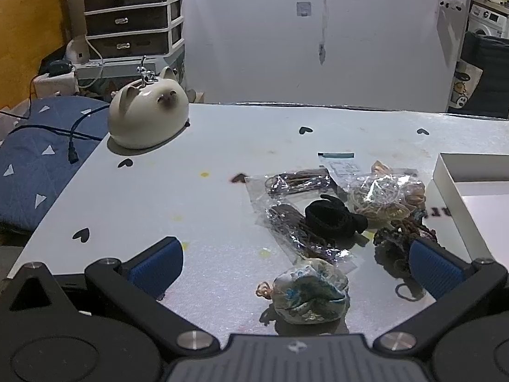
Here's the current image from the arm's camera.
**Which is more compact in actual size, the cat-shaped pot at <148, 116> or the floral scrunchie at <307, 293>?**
The floral scrunchie

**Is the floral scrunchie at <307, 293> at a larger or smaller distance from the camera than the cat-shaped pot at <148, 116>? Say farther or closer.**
Closer

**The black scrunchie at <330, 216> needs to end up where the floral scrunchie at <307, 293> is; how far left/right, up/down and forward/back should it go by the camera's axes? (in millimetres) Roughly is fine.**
Left 35 millimeters / down 60 millimeters / back 128 millimeters

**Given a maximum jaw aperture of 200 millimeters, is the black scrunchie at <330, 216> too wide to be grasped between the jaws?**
No

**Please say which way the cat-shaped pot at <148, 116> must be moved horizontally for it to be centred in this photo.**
Right

